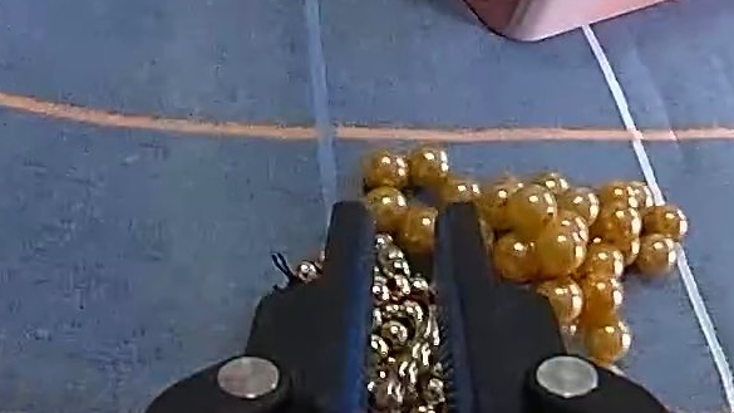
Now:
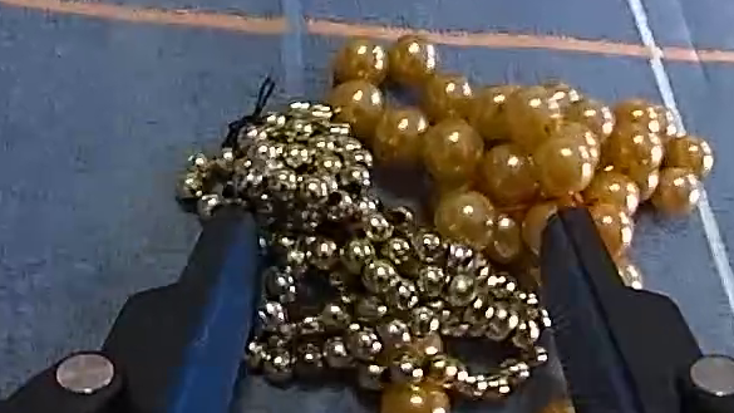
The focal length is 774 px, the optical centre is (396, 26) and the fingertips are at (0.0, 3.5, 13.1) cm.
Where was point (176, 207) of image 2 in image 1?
[237, 290]
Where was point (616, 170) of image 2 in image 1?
[603, 241]
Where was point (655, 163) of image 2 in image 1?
[636, 232]
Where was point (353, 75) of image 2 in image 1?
[380, 183]
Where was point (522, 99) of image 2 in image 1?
[523, 196]
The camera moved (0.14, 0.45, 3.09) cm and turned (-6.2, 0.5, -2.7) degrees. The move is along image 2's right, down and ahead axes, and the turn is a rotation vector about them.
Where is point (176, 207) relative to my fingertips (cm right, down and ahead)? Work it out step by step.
Match in image 1: (237, 290)
Lens distortion: large, but it has little effect on this depth
Corrected for the turn = (237, 290) rotated by (6.2, -0.5, 2.7) degrees = (225, 192)
Parallax in x = 225 - 176 = 49 px
Pixels from centre = 225 - 396 = -171 px
Depth = (focal length * move right - pixels from centre * move ahead) / parallax = (774 * 0.14 - (-171) * 3.09) / 49 = (108.36 - (-528.39)) / 49 = 636.75 / 49 = 13.0 cm
Right of the camera ~ -3.9 cm
Down from the camera ~ 3.2 cm
Offset = (right, down, depth) - fingertips = (-3.9, 3.2, 13.0) - (0.0, 3.5, 13.1) = (-3.9, -0.3, -0.1) cm
Would closing now pinch that exact spot? maybe
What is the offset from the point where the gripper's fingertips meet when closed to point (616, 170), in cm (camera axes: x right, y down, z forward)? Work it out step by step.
Match in image 1: (603, 241)
Lens distortion: large, but it has little effect on this depth
Corrected for the turn = (603, 241) rotated by (6.2, -0.5, 2.7) degrees = (583, 162)
Parallax in x = 583 - 616 = -33 px
Pixels from centre = 583 - 396 = 187 px
Depth = (focal length * move right - pixels from centre * move ahead) / parallax = (774 * 0.14 - 187 * 3.09) / (-33) = (108.36 - 577.83) / (-33) = -469.47 / (-33) = 14.2 cm
Right of the camera ~ 4.2 cm
Down from the camera ~ 2.7 cm
Offset = (right, down, depth) - fingertips = (4.2, 2.7, 14.2) - (0.0, 3.5, 13.1) = (4.2, -0.8, 1.1) cm
Would closing now pinch that exact spot? maybe
